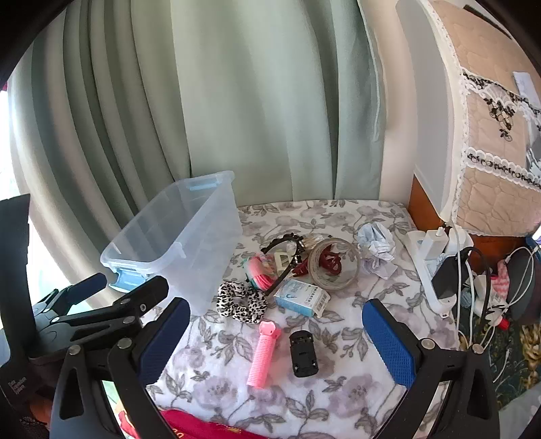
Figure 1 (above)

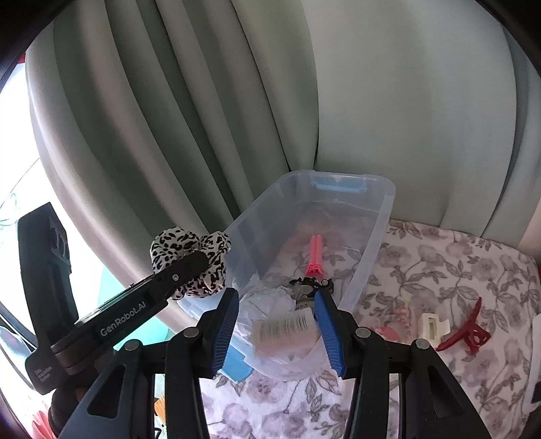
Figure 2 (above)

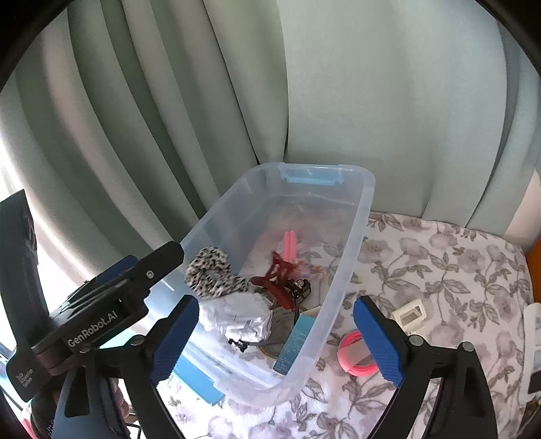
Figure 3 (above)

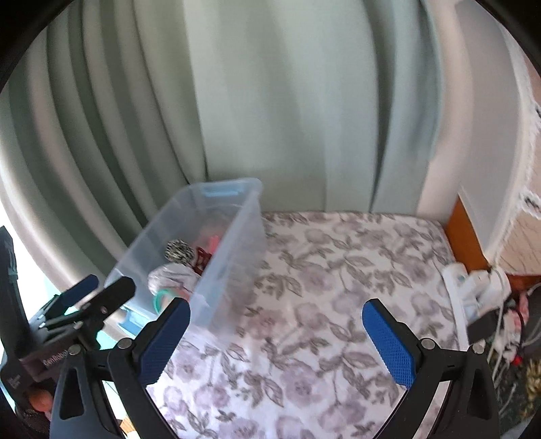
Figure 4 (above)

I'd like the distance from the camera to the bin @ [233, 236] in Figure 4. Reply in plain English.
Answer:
Looks like 280 millimeters.
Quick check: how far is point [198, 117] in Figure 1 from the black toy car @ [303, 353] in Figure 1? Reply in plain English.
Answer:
Close to 497 millimeters.
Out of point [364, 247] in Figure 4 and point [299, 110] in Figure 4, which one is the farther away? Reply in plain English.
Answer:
Probably point [364, 247] in Figure 4.
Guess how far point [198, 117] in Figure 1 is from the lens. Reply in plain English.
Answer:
It's 387 millimeters away.
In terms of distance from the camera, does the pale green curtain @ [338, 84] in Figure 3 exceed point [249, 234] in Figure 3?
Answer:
No.
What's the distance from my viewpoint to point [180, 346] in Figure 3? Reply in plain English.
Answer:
Its depth is about 81 millimeters.
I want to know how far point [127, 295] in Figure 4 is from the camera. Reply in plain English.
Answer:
About 125 millimeters from the camera.
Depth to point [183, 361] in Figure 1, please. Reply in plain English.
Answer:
288 millimeters, roughly.
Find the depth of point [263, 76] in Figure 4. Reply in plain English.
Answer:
The depth is 274 millimeters.
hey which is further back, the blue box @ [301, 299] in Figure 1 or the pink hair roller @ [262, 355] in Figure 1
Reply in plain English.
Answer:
I think the blue box.
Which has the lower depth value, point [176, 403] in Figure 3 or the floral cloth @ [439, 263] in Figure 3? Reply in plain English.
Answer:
Point [176, 403] in Figure 3, it seems.
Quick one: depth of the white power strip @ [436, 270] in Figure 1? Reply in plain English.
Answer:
287 millimeters from the camera.
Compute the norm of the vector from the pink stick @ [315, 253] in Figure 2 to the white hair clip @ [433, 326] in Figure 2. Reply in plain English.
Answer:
Approximately 263 millimeters.
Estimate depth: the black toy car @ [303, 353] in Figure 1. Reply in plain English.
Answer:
Somewhere near 257 millimeters.
